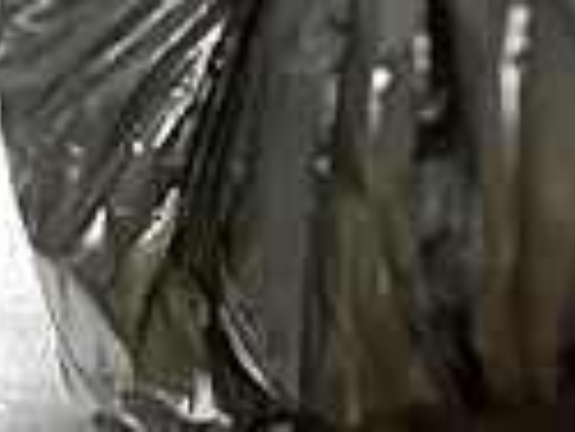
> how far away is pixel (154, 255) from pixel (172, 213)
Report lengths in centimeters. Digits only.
1.6
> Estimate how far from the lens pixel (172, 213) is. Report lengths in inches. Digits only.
5.7
